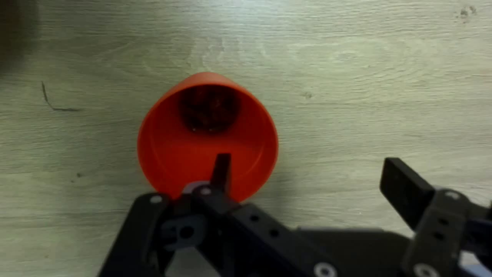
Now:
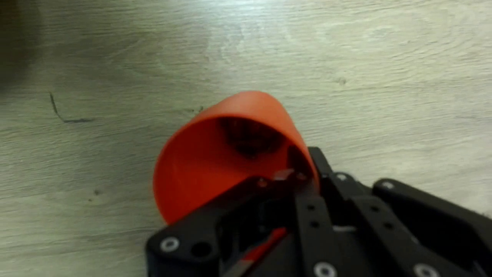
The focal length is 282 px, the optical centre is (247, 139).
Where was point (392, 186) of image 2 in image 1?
on the gripper
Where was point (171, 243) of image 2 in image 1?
on the gripper
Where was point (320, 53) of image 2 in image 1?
[290, 69]
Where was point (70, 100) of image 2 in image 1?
[61, 91]
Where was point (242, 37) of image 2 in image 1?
[222, 49]
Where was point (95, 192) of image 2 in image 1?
[77, 175]
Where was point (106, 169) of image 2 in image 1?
[89, 155]
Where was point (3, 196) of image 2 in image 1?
out of view
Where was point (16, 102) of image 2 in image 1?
[9, 88]
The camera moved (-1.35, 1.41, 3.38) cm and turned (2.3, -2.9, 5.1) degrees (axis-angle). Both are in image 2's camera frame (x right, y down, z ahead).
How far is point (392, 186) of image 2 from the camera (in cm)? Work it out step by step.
Same point in image 1: it moves with the camera, so can't triangulate
Estimated depth ≈ 11.8 cm
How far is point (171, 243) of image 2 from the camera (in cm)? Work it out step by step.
Same point in image 1: it moves with the camera, so can't triangulate
Estimated depth ≈ 8.6 cm
